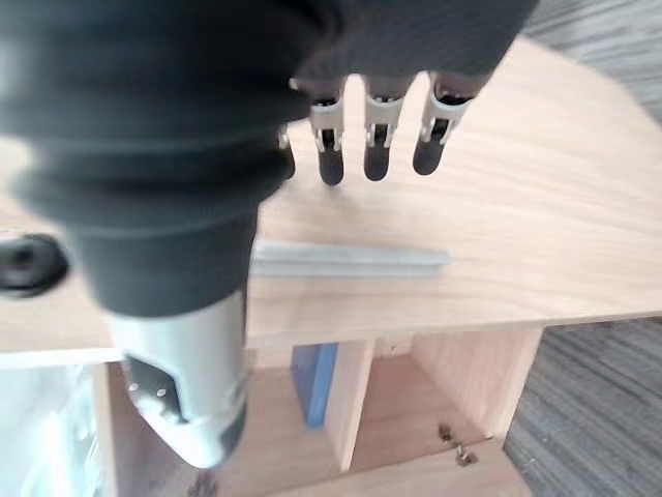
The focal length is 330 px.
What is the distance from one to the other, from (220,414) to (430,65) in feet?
0.318

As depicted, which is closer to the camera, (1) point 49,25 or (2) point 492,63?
(1) point 49,25

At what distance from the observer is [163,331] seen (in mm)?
66

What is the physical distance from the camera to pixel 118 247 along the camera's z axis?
56mm

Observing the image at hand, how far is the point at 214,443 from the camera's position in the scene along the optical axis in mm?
86

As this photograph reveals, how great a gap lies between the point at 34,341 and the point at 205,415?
0.062m

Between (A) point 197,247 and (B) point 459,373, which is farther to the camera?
(B) point 459,373

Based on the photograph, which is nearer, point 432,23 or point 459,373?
point 432,23

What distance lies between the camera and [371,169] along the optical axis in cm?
17.2

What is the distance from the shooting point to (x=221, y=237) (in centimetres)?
6.2

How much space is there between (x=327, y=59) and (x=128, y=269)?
0.194ft

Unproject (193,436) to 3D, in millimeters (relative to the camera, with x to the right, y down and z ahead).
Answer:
(-30, 43, 82)

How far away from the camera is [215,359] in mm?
75

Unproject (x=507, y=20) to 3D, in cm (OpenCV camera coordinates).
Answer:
(3.9, -5.0, 6.6)

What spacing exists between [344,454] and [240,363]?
479mm

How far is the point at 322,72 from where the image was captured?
7.7cm

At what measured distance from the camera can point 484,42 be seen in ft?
0.231
